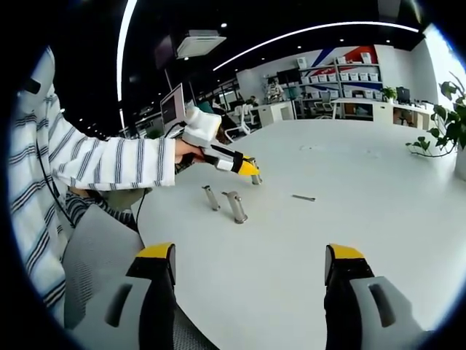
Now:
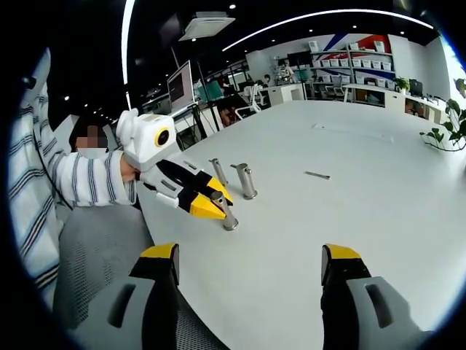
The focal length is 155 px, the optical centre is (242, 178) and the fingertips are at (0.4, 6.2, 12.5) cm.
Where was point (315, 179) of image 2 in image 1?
[302, 202]
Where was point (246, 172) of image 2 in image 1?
[236, 199]
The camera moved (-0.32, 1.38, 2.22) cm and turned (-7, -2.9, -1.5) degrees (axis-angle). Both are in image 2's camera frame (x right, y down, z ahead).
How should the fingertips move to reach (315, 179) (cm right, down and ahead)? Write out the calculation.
In image 1: (302, 202)
Lens distortion: small
Without the rotation = (302, 202) rotated by (7, 2.9, 1.5) degrees = (310, 185)
Parallax in y = 185 − 179 = 6 px, too small to triangulate
Estimated depth ≈ 27.1 cm
Right of the camera ≈ 13.8 cm
Down from the camera ≈ 0.2 cm
From the fingertips = (right, down, depth) − fingertips = (13.8, 0.2, 27.1) − (0.4, 6.2, 12.5) = (13.4, -6.0, 14.6) cm
Between the fingers? no
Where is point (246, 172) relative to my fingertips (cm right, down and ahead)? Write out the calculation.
In image 1: (236, 199)
Lens distortion: small
Without the rotation = (236, 199) rotated by (7, 2.9, 1.5) degrees = (244, 180)
Parallax in y = 180 − 172 = 8 px, too small to triangulate
Estimated depth ≈ 24.8 cm
Right of the camera = (x − centre x) × depth / focal length = (246 − 242) × 24.8 / 155 = 0.6 cm
Down from the camera = (y − centre y) × depth / focal length = (172 − 178) × 24.8 / 155 = -1.0 cm
From the fingertips = (right, down, depth) − fingertips = (0.6, -1.0, 24.8) − (0.4, 6.2, 12.5) = (0.2, -7.2, 12.3) cm
Between the fingers? no
